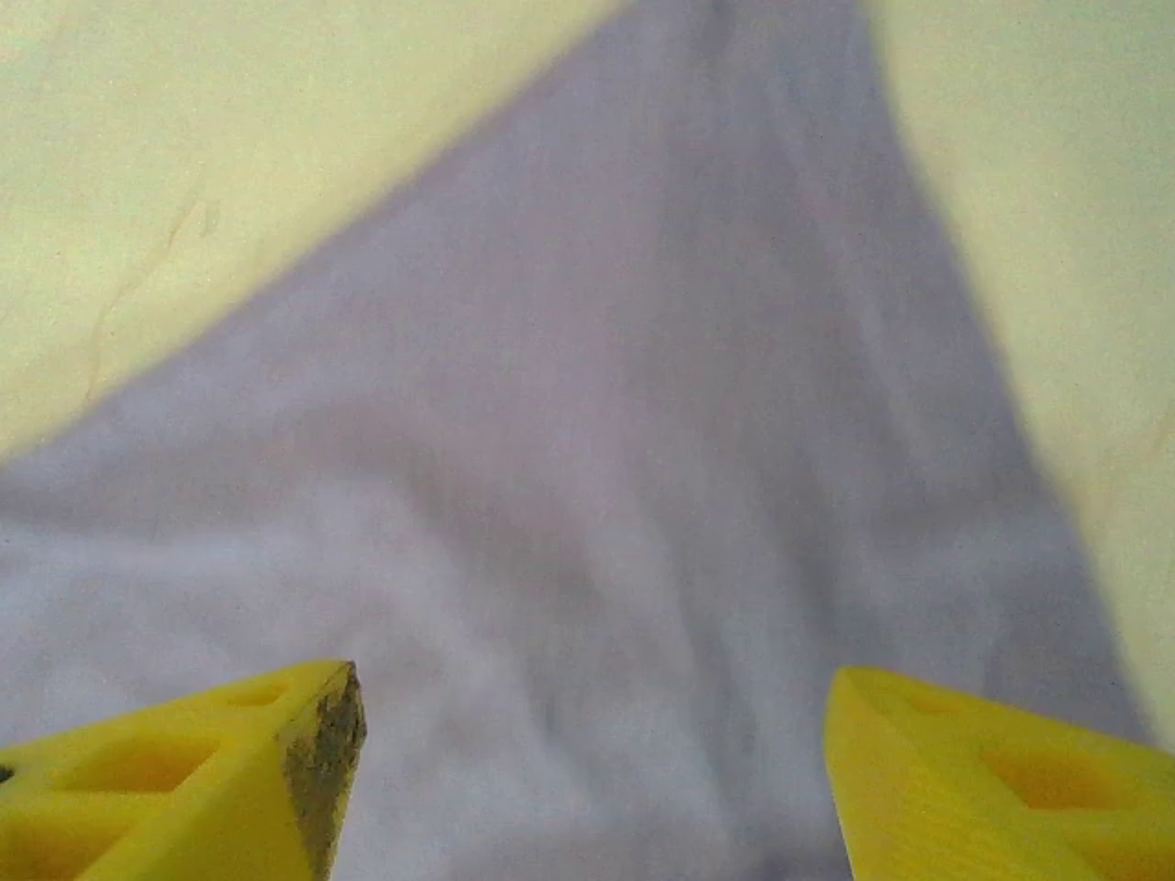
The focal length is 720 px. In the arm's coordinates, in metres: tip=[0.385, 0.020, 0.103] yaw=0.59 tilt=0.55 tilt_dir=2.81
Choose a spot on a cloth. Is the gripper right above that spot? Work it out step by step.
Cloth: at (617, 439)
Going straight down, the gripper lands at: (718, 566)
Offset right in the picture ≈ -0.026 m
Offset up in the picture ≈ 0.031 m
Picture right, in the arm's axes = (cos(yaw), sin(yaw)) = (cos(0.59), sin(0.59)) = (0.831, 0.556)
Picture up, in the arm's axes = (-sin(yaw), cos(yaw)) = (-0.556, 0.831)
Move = offset right * picture right + offset up * picture up = -0.026 * (0.831, 0.556) + 0.031 * (-0.556, 0.831) = (-0.039, 0.011) m
Target = tip + move = (0.385, 0.020) + (-0.039, 0.011) = (0.346, 0.031) m
Distance to move = sqrt((-0.039)^2 + 0.011^2) = 0.041 m
Lined up (within 0.02 m)? 0.041 >= 0.02, so no
